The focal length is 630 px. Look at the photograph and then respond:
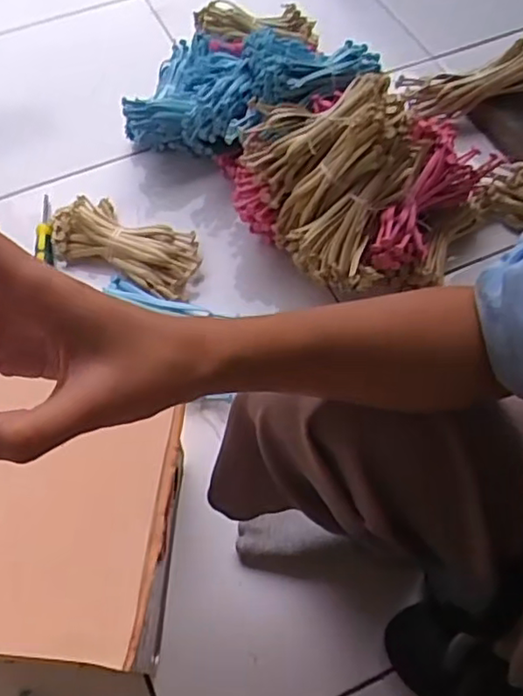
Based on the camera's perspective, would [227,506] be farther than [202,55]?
No

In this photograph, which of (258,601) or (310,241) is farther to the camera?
(310,241)

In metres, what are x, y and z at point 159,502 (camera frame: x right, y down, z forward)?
(-0.078, 0.119, 0.483)

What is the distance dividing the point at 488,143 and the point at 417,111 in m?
0.119

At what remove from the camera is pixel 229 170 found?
2.991 feet

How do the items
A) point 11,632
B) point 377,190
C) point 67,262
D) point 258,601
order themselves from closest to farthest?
point 11,632 → point 258,601 → point 377,190 → point 67,262

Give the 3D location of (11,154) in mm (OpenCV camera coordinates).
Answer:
(-585, -454, 1448)

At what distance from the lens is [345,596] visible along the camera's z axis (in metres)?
0.685

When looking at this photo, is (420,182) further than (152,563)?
Yes

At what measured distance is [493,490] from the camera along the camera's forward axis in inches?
16.38

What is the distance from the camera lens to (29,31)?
1127 millimetres

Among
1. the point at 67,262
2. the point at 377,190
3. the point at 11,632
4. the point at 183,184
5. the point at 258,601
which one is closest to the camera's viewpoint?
the point at 11,632

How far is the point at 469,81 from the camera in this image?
0.952 meters

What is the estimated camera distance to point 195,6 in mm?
1161

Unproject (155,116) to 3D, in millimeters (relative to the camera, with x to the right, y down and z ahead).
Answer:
(-148, -322, 870)

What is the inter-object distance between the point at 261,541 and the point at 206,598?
83 millimetres

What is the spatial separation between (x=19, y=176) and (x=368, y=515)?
1384 millimetres

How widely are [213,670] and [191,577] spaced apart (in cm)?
9.2

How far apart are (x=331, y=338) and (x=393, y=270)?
0.528 metres

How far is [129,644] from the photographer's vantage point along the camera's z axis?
1.427 ft

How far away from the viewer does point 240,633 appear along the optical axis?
663mm

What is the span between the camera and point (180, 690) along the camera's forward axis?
633 millimetres

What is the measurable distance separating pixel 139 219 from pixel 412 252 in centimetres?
46.6
